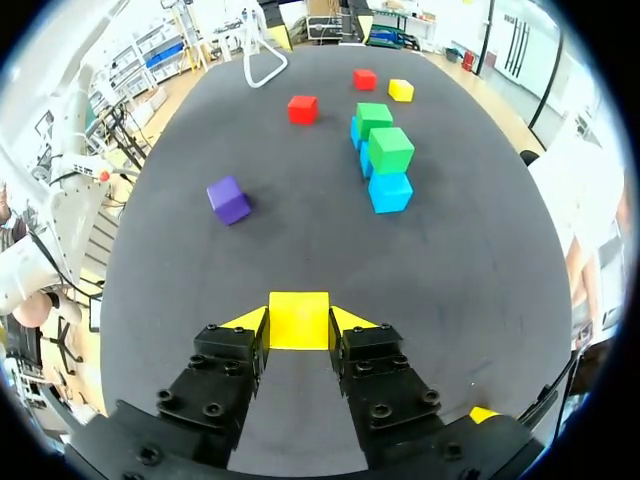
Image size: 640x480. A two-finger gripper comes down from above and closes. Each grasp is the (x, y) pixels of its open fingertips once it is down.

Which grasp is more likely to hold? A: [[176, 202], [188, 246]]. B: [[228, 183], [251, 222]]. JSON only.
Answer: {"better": "B", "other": "misses"}

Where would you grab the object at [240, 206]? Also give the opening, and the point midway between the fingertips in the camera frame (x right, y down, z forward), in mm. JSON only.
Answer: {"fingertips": [[210, 217], [255, 192]], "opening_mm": 52, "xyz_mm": [-72, -27, 198]}

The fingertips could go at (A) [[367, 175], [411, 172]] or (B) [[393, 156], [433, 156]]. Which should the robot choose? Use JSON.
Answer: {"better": "A", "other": "finger_hits_object"}

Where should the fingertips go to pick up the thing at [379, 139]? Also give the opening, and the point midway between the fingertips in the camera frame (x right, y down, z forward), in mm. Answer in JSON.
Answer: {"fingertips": [[362, 174], [414, 170]], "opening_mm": 52, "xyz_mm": [74, -54, 173]}

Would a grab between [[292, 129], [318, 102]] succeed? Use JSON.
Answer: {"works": true}

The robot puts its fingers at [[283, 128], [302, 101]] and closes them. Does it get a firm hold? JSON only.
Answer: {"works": true}

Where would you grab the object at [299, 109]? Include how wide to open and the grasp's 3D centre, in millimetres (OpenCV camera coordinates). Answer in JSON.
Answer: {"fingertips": [[286, 112], [322, 116]], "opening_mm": 53, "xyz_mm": [-3, -161, 256]}

